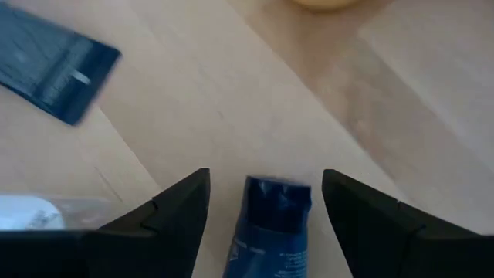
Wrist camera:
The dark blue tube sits 2.0cm from the gripper's fingertips.
